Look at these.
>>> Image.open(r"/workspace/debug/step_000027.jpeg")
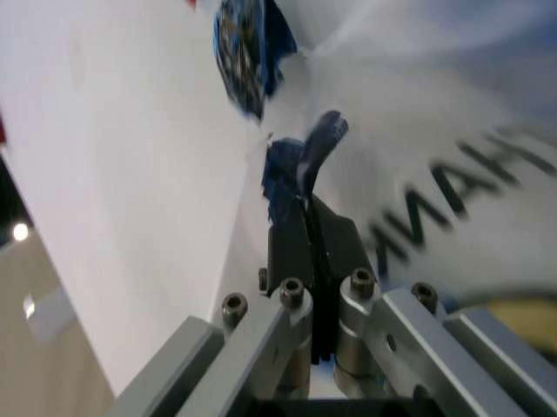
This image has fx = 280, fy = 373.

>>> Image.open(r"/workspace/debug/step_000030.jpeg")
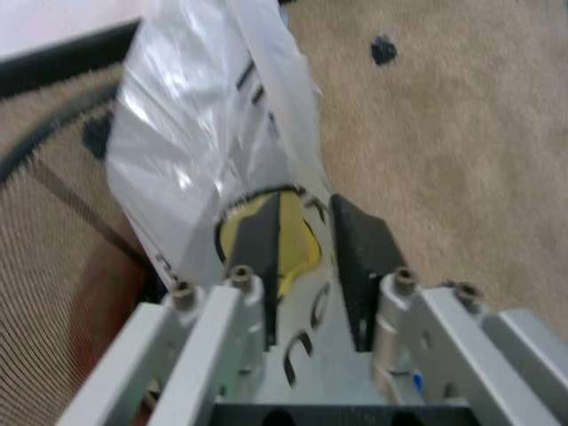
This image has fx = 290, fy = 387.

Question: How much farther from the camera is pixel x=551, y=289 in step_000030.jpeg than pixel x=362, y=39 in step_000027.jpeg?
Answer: 0.357 m

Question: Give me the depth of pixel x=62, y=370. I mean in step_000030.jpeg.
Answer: 0.361 m

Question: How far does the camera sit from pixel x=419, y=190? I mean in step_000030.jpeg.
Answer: 0.513 m

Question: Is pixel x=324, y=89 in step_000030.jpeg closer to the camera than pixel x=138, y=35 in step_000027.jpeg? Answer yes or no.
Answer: No

